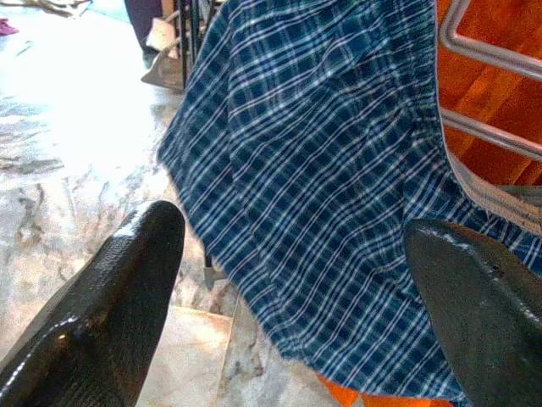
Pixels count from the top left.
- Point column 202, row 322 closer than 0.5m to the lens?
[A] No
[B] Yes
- [A]
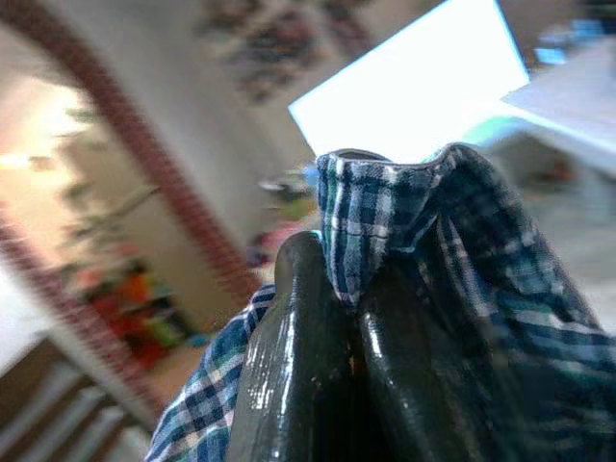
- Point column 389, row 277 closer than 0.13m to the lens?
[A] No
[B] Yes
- [B]
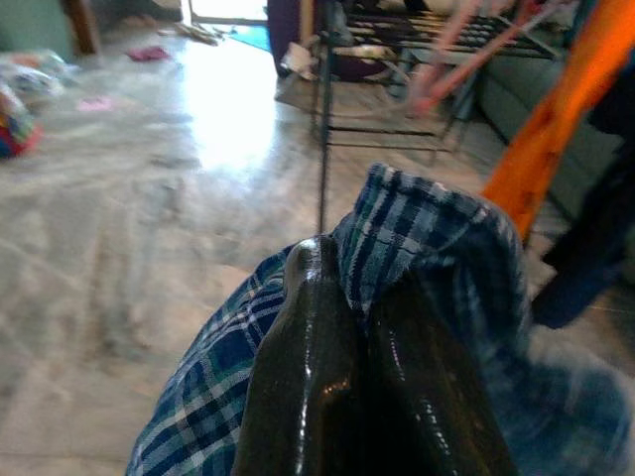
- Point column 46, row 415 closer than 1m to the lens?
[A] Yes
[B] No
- [A]
